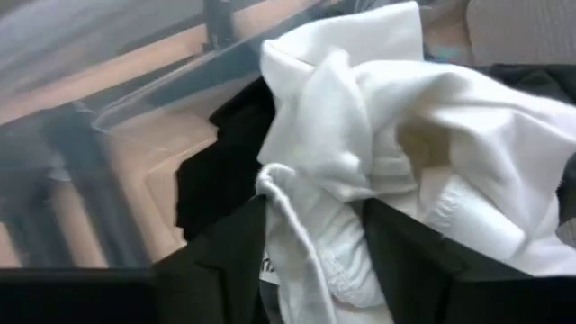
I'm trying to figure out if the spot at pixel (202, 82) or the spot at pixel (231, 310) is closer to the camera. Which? The spot at pixel (231, 310).
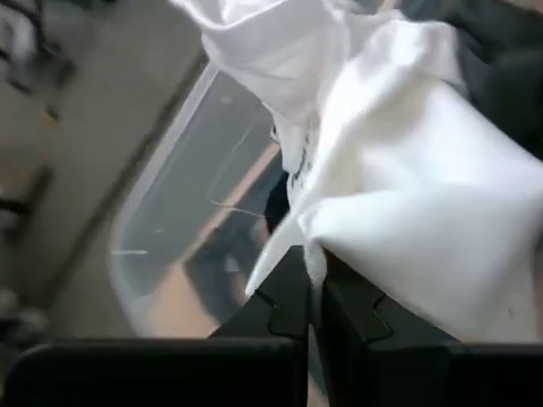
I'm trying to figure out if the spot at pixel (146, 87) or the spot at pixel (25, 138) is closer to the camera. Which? The spot at pixel (146, 87).
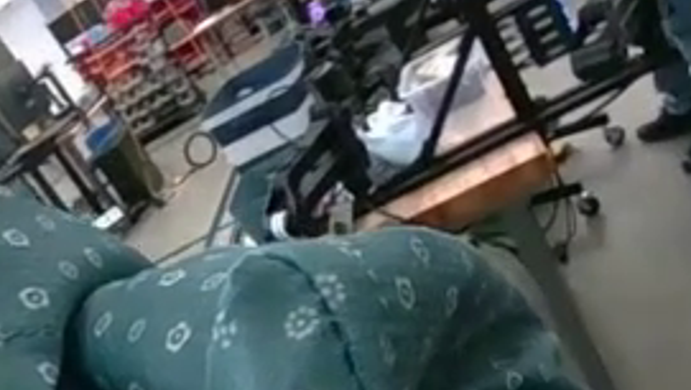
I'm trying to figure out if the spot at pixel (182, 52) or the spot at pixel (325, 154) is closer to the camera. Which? The spot at pixel (325, 154).
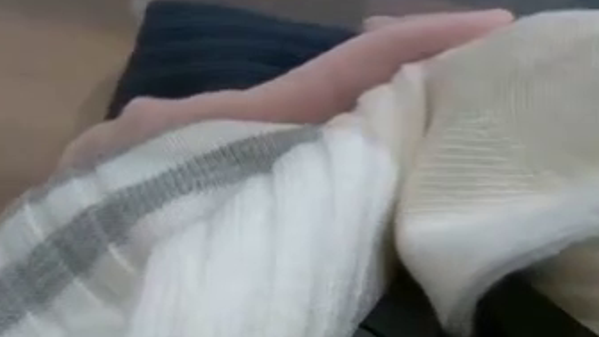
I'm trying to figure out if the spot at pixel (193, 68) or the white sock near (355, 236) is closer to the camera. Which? The white sock near (355, 236).
